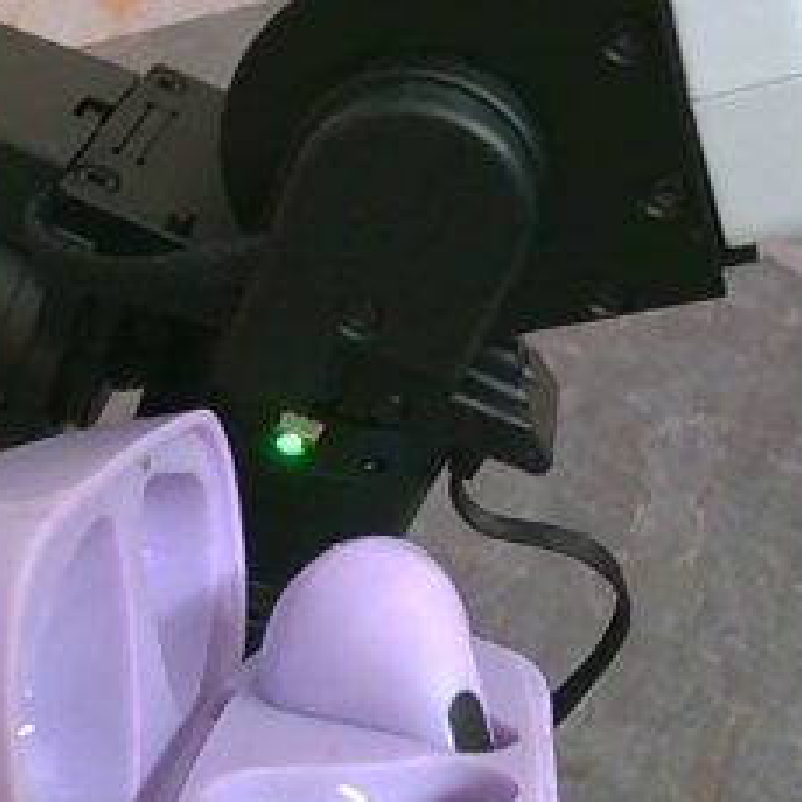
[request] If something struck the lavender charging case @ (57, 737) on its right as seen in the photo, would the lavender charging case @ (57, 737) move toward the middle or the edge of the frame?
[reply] the edge
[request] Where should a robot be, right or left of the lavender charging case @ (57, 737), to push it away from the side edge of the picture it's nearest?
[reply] left
